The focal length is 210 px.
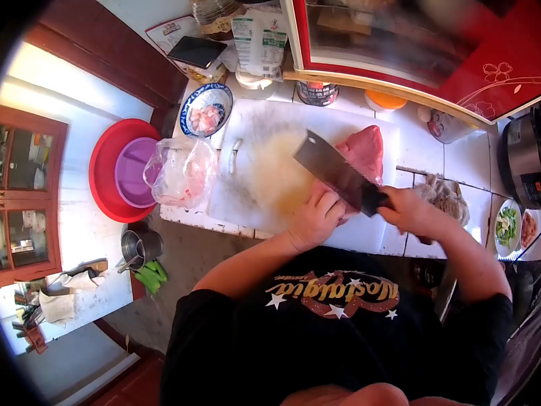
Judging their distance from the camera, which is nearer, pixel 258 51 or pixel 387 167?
pixel 258 51

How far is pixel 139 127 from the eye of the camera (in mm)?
1319

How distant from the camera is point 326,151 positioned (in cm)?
33.5

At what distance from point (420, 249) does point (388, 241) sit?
9.2 cm

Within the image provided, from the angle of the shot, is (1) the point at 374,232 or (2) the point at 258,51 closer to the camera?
(2) the point at 258,51

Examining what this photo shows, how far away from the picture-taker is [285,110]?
44.9 cm

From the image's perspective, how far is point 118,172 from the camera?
1.180 meters

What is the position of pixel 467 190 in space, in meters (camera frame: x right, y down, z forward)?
(0.504, -0.034, 0.355)

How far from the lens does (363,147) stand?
35.7cm

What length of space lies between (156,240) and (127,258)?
0.364m

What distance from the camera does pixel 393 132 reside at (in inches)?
15.90

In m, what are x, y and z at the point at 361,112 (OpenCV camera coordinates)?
(0.209, -0.215, 0.421)

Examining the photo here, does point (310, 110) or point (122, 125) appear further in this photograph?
point (122, 125)

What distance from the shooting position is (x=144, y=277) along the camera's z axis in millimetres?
1541

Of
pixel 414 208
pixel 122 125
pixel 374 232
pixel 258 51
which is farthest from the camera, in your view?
pixel 122 125

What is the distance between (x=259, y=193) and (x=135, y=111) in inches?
56.77

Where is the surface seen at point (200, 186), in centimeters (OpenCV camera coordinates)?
(-16.3, -3.8, 46.2)

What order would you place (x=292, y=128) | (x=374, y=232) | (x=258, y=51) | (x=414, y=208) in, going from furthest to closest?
(x=292, y=128)
(x=374, y=232)
(x=258, y=51)
(x=414, y=208)

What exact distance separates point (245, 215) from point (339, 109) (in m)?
0.327

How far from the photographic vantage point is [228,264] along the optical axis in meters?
0.357

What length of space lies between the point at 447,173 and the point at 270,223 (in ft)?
1.517

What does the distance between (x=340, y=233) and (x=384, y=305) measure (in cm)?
21.3

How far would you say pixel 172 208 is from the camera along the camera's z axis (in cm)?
53.2
